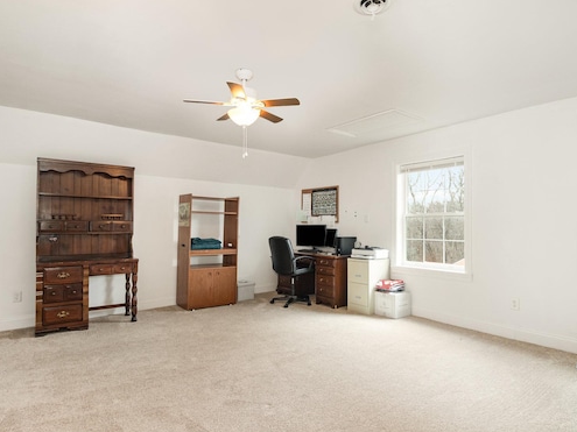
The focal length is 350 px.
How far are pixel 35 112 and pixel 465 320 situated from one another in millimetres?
5489

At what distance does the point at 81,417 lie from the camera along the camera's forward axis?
7.15 feet

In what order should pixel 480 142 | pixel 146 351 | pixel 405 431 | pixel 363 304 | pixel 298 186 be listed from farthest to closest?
pixel 298 186 → pixel 363 304 → pixel 480 142 → pixel 146 351 → pixel 405 431

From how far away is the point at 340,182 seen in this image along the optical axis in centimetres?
591

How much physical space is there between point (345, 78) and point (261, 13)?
1106 mm

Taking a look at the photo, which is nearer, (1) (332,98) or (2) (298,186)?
(1) (332,98)

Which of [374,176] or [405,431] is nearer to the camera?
[405,431]

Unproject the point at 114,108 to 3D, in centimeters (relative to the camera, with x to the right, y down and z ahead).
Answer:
(-186, -114, 377)

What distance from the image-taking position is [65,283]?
12.8 feet

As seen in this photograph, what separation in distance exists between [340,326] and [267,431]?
2309 millimetres

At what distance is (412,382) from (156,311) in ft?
11.7

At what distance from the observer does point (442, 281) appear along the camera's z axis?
4422 millimetres

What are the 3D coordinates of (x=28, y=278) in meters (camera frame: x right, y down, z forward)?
(-3.17, 0.77, 4.20)

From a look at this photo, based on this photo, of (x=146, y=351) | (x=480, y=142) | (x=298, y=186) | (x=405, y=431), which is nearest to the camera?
(x=405, y=431)

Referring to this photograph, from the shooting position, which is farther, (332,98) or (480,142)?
(480,142)

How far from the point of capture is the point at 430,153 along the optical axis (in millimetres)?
4612

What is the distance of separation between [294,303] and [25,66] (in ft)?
14.1

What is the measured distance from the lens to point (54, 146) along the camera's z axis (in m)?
4.24

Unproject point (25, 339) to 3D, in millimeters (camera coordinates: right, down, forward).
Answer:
(-2812, 1321, 3660)

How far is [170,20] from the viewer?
2175mm

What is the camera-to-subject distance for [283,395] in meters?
2.49

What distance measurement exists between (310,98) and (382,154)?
2148 millimetres

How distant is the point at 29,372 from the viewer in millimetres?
2843
